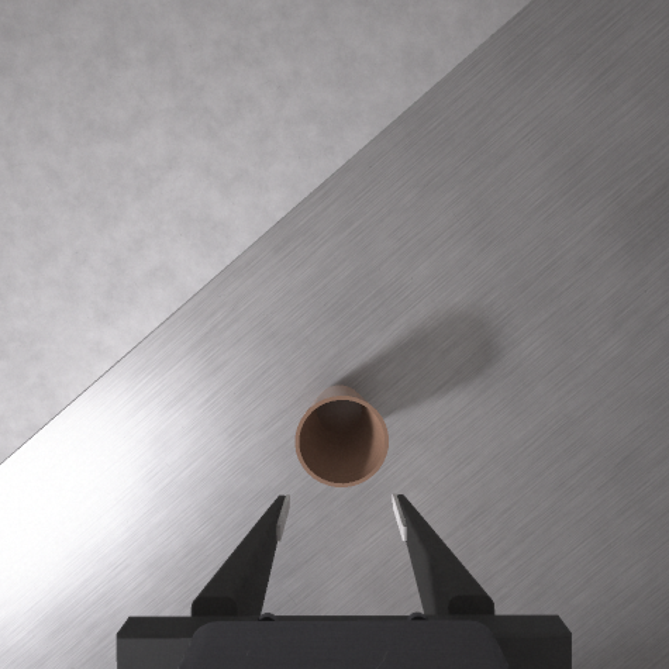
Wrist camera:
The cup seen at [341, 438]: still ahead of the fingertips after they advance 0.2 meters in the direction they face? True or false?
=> False.
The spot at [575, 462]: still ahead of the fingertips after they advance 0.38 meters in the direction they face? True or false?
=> False.
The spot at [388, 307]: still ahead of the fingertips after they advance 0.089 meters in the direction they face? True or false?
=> True.
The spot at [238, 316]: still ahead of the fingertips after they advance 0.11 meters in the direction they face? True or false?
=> True.
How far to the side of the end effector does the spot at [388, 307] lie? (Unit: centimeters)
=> 4.5 centimeters to the right.
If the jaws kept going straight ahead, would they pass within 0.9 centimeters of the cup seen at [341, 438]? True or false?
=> False.
